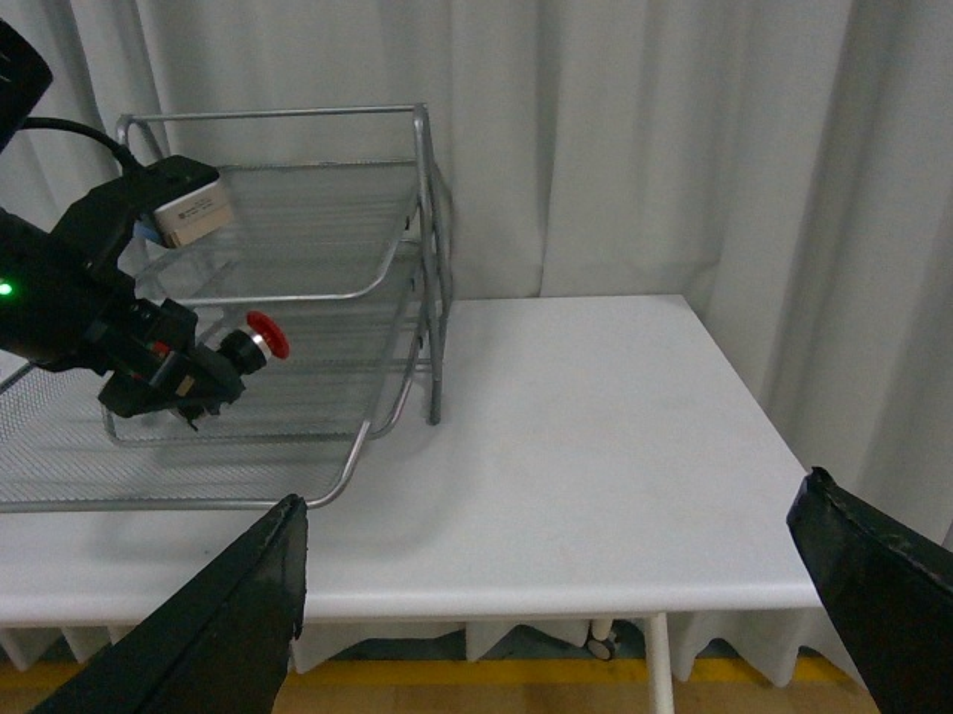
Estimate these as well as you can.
how far from the button near (265, 336) are the gripper tips right now
Use centimeters. Round it. Answer in JSON.
=> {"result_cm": 35}
